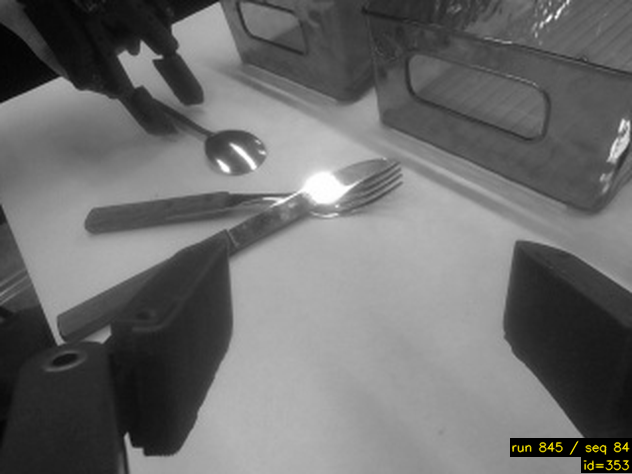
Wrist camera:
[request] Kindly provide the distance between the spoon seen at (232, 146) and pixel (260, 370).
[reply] Roughly 17.2 centimetres
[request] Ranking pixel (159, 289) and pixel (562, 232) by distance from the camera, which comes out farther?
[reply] Pixel (562, 232)
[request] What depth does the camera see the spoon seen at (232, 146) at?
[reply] Roughly 30.7 centimetres
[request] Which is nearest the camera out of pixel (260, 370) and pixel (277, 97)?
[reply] Pixel (260, 370)
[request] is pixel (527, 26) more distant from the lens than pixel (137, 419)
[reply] Yes
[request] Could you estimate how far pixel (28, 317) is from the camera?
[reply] Roughly 35.2 centimetres
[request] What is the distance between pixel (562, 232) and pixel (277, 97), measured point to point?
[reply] Roughly 23.3 centimetres
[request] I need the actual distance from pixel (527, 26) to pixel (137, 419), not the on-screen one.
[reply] Roughly 38.6 centimetres
